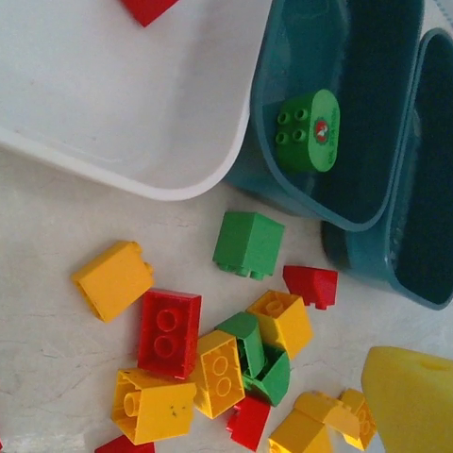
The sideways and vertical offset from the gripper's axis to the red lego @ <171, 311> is 0.3 cm left and 7.1 cm down.
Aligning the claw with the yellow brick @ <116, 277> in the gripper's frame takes 3.4 cm left and 4.6 cm down.
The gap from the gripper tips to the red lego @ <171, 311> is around 13.1 cm.
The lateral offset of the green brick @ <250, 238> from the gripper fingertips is 5.0 cm right.
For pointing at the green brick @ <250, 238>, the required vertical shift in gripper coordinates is down.
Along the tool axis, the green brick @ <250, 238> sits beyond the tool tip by 15.3 cm.
